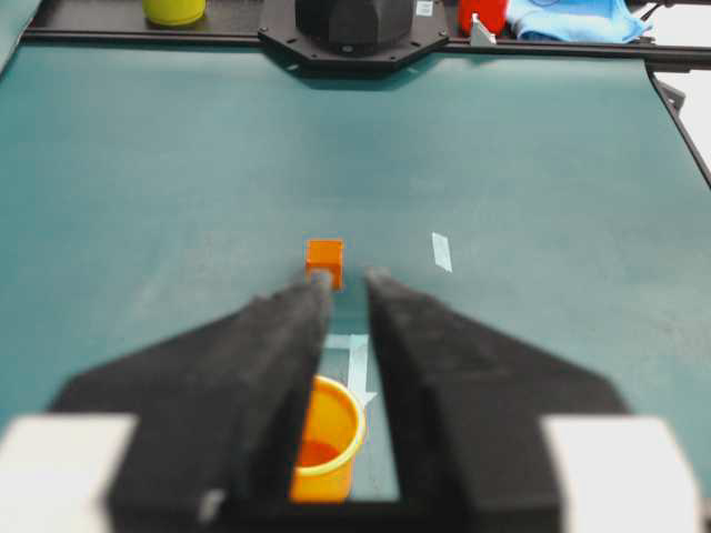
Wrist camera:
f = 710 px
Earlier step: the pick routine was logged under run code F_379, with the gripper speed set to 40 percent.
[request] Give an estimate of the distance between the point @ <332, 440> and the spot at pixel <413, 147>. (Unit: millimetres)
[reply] 335 mm
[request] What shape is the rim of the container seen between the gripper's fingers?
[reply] Round
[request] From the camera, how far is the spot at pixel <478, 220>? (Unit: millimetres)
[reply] 563 mm
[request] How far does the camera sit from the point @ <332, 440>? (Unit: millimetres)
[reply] 389 mm
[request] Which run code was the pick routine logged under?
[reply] F_379
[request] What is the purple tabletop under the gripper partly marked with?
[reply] Pale tape; the tabletop is green, not purple
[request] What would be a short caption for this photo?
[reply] Gripper above a cup and an orange block
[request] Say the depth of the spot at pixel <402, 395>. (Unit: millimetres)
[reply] 117 mm
